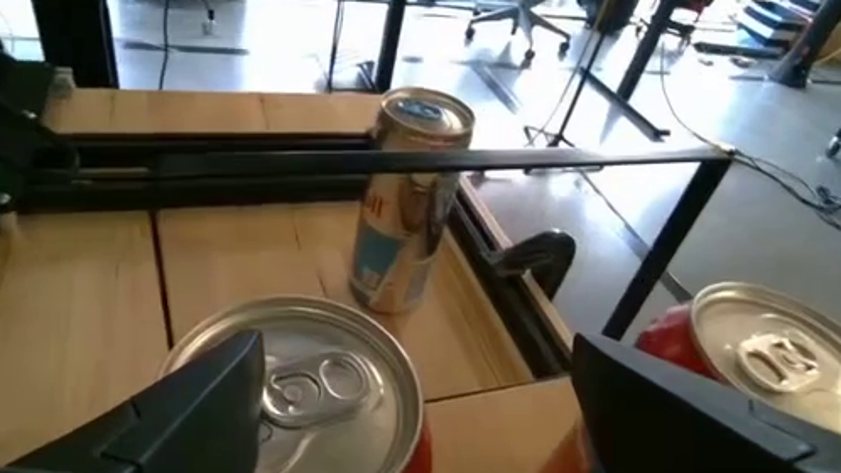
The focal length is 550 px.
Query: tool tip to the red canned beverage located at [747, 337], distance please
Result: 99 mm.
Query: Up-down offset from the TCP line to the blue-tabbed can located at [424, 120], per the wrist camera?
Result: 22 mm up.
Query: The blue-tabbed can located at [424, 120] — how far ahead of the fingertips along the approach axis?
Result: 202 mm.
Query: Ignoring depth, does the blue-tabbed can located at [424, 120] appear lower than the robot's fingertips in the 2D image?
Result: No.
